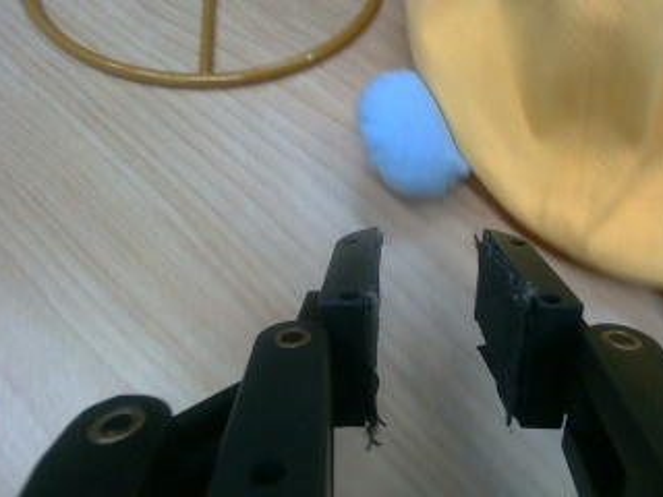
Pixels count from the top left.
(1) Can you estimate how wide the blue ear located at x=413, y=154 actually is? Round it.
Solution: approximately 3 cm
(2) Estimate the camera's range to the blue ear located at x=413, y=154. Round it.
Solution: approximately 14 cm
(3) Estimate the distance between the camera and the yellow cloth located at x=632, y=108. Round it.
Solution: approximately 13 cm
(4) length the blue ear located at x=413, y=154 please
Round it.
Solution: approximately 4 cm
(5) What's the length of the vector from the yellow cloth located at x=632, y=108 to the blue ear located at x=413, y=154? Round it.
Solution: approximately 7 cm
